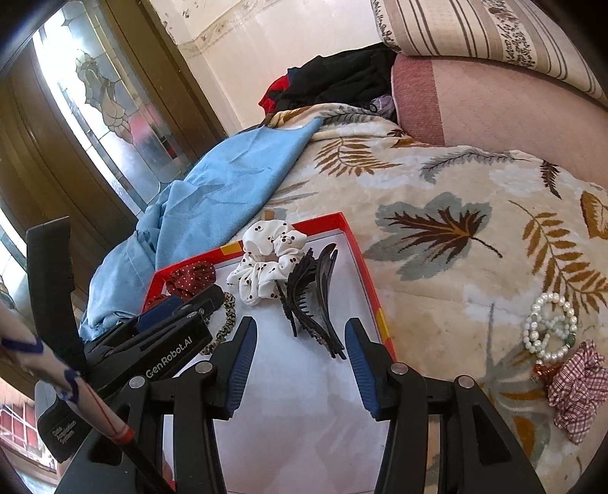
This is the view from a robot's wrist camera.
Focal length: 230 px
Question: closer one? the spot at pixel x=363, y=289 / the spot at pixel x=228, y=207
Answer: The spot at pixel x=363, y=289

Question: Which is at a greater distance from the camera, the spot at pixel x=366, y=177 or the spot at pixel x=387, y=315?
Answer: The spot at pixel x=366, y=177

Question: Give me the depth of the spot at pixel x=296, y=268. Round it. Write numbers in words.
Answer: Twenty centimetres

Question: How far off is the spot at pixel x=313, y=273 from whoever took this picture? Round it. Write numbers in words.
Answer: Twenty centimetres

